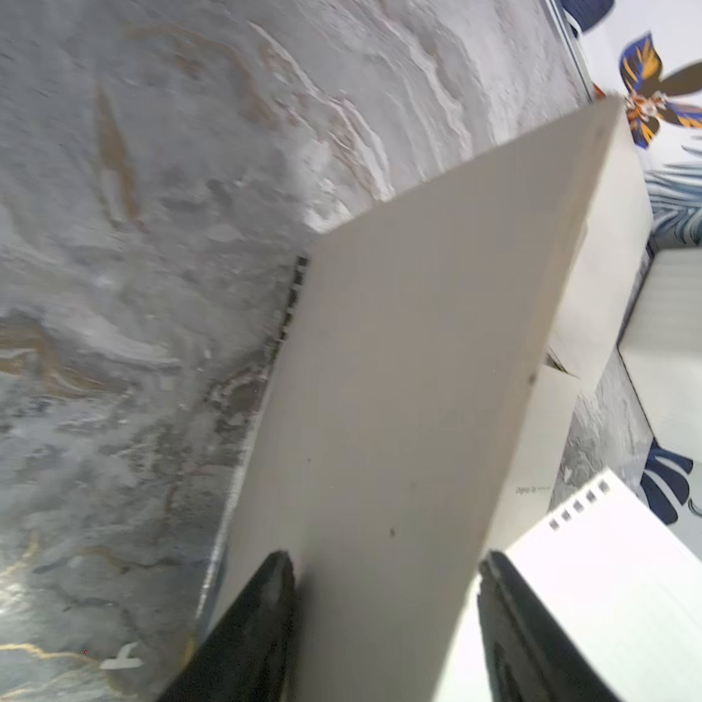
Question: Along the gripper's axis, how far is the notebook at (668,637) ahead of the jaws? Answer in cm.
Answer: 7.6

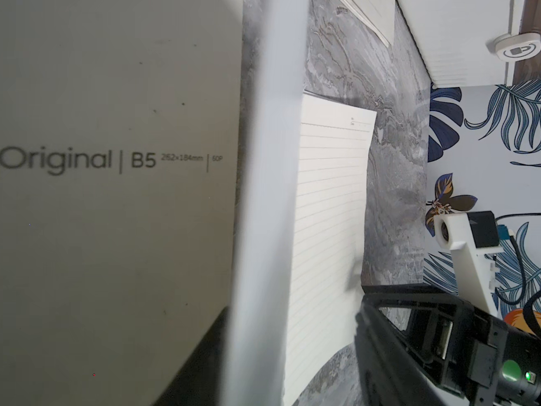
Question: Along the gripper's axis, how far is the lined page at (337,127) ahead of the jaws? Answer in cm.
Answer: 17.1

